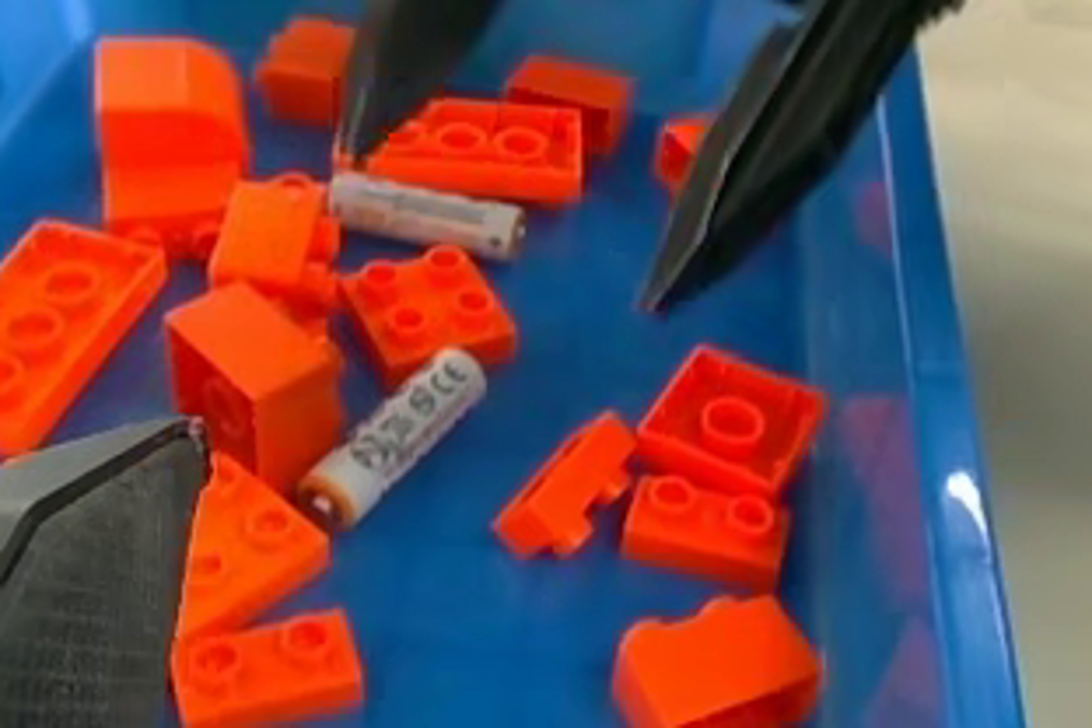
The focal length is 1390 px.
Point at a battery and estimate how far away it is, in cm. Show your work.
Position in the image: (351, 481)
Endpoints: (313, 517), (475, 362)
Size in pixels = √((475 − 313)² + (517 − 362)²) = 224 px
Physical size ≈ 4.5 cm
Depth = focal length × physical size ÷ size in pixels = 1390 × 4.5 ÷ 224 = 27.9 cm
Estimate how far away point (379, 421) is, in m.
0.266
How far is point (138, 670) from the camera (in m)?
0.087
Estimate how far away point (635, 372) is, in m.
0.299
